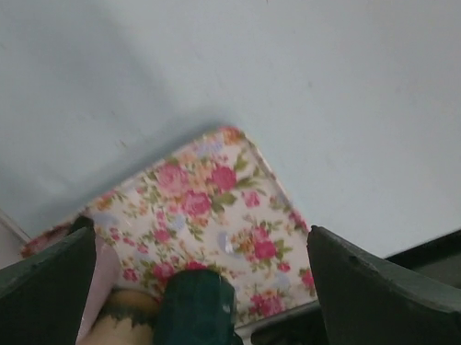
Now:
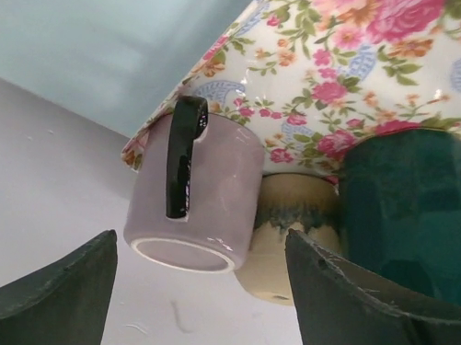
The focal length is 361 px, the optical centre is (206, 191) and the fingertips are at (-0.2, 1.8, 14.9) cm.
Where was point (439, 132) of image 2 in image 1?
[216, 274]
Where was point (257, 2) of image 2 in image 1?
[132, 179]
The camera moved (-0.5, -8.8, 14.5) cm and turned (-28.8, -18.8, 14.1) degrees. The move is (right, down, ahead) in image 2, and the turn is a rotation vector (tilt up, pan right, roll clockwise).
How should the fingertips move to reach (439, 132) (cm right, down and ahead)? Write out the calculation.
Match in image 1: (216, 274)
Lens distortion: small
Corrected for the turn = (216, 274) rotated by (28.8, 18.8, -14.1) degrees = (341, 66)
Disparity in x = 341 - 439 = -98 px
Pixels from centre = 341 - 206 = 135 px
Depth = (focal length * move right - pixels from centre * move ahead) / disparity = (361 * (-0.5) - 135 * 14.5) / (-98) = (-180.5 - 1957.5) / (-98) = -2138 / (-98) = 21.8 cm
Right of the camera: about 14.3 cm
Down from the camera: about -3.6 cm
From the fingertips = (right, down, depth) - fingertips = (14.3, -3.6, 21.8) - (-0.2, 1.8, 14.9) = (14.5, -5.4, 6.9) cm
Between the fingers? no
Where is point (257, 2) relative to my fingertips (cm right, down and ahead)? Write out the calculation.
Match in image 1: (132, 179)
Lens distortion: small
Corrected for the turn = (132, 179) rotated by (28.8, 18.8, -14.1) degrees = (225, -14)
Disparity in x = 225 - 257 = -32 px
Pixels from centre = 225 - 206 = 19 px
Depth = (focal length * move right - pixels from centre * move ahead) / disparity = (361 * (-0.5) - 19 * 14.5) / (-32) = (-180.5 - 275.5) / (-32) = -456 / (-32) = 14.2 cm
Right of the camera = (x - centre x) * depth / focal length = (257 - 206) * 14.2 / 361 = 2.0 cm
Down from the camera = (y - centre y) * depth / focal length = (2 - 191) * 14.2 / 361 = -7.4 cm
From the fingertips = (right, down, depth) - fingertips = (2.0, -7.4, 14.2) - (-0.2, 1.8, 14.9) = (2.2, -9.2, -0.7) cm
Between the fingers? no
